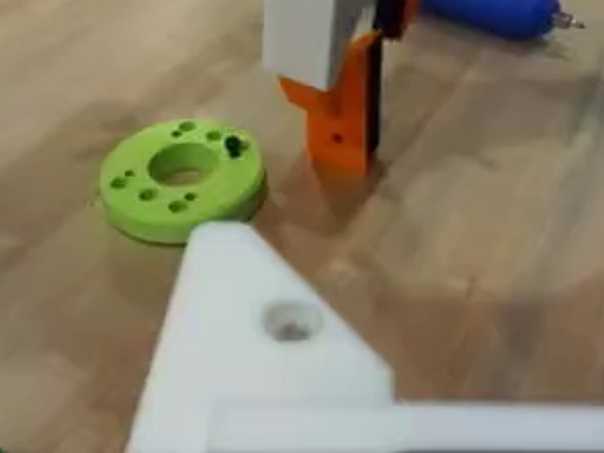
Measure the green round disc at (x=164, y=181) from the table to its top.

22 mm

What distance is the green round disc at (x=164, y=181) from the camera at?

421 mm

